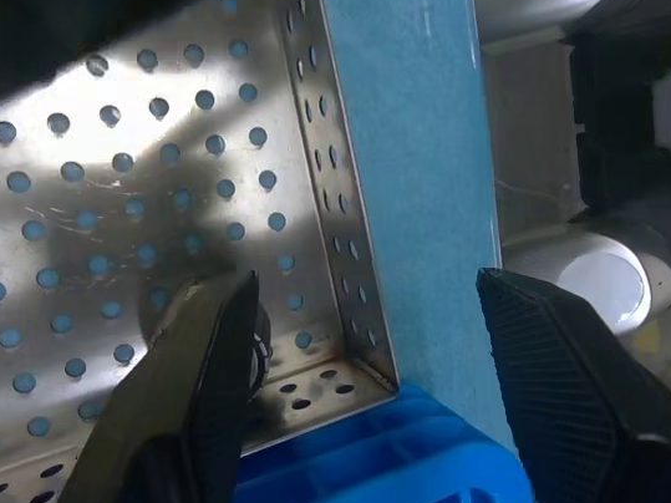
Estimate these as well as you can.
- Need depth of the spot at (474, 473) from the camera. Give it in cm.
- approx. 13.9cm
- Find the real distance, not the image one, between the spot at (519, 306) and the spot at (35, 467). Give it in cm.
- approx. 14.9cm
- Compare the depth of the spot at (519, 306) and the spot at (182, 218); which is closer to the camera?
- the spot at (519, 306)
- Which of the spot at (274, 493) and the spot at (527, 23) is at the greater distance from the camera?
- the spot at (527, 23)
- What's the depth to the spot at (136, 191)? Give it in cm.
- approx. 15.2cm
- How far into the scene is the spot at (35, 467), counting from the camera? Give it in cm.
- approx. 14.6cm
